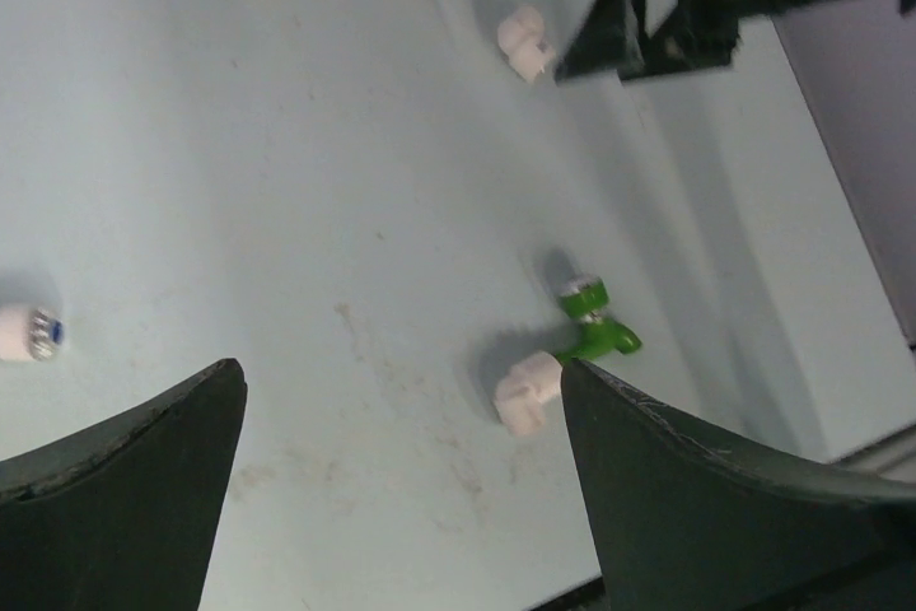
Q1. Taking x to grow rightward, would the offset dx = x_object - x_centre for the green faucet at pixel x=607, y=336 be negative or positive?
A1. positive

Q2. From the camera's view, to sweep the green faucet away from the gripper, do you sweep to the right?
A2. yes

